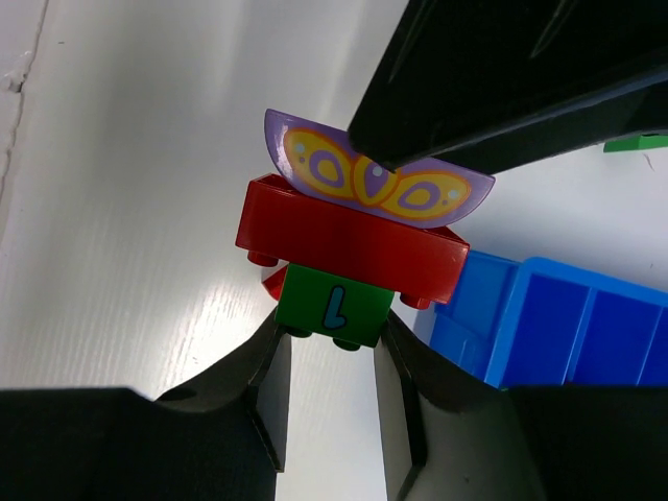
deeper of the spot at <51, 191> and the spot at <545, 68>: the spot at <51, 191>
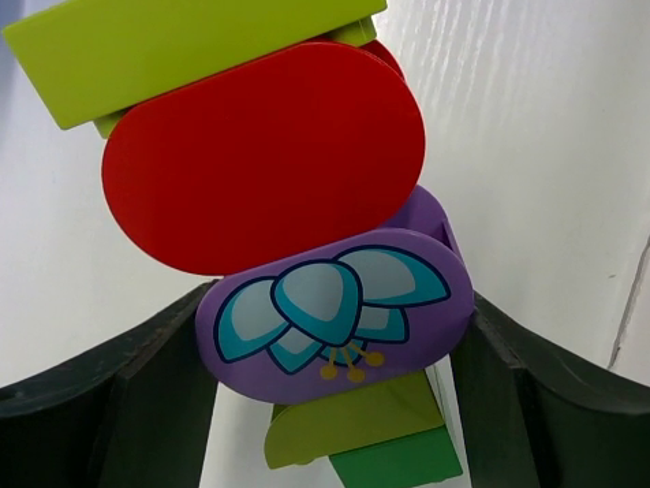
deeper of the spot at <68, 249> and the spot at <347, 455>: the spot at <68, 249>
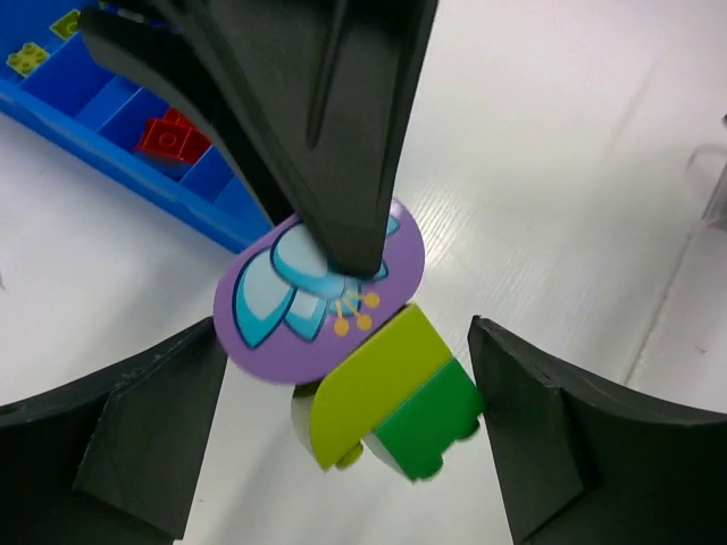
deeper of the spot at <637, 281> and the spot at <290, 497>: the spot at <637, 281>
